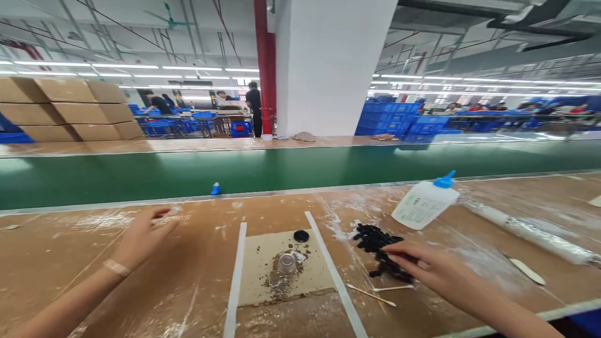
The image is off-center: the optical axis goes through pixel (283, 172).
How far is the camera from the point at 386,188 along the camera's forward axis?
56.5cm

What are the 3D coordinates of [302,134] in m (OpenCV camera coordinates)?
(0.163, -0.431, 1.294)

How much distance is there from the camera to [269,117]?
6.058 ft

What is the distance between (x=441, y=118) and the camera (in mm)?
1798

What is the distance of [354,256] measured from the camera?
31.3 cm

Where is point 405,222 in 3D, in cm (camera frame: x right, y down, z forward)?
(31.9, 17.3, 39.0)

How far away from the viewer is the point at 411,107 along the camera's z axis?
1590 mm

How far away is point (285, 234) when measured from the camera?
356mm

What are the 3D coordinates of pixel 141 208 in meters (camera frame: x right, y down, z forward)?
(-0.433, 0.149, 0.456)

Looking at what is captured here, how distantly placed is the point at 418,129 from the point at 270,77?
6.493 ft

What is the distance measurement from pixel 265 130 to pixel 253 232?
1853 mm

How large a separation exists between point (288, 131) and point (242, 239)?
122.7cm

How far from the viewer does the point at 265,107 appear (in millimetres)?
1798

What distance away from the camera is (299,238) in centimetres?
34.8

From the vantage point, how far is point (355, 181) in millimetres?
1707

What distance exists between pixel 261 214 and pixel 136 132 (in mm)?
2277
